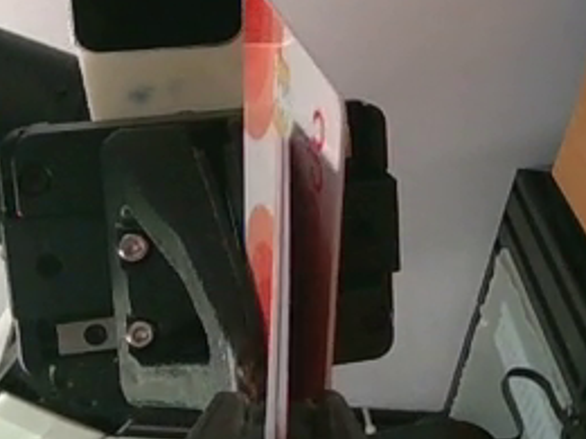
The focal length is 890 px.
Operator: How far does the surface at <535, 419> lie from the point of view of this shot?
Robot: 0.649 m
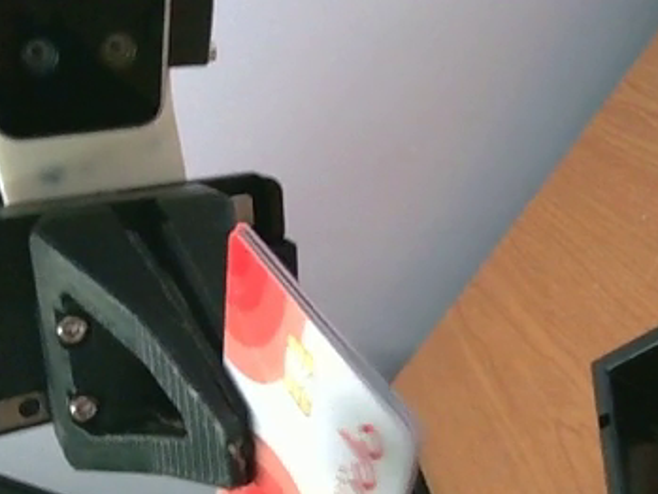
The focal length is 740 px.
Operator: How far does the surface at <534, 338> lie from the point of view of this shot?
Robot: 0.543 m
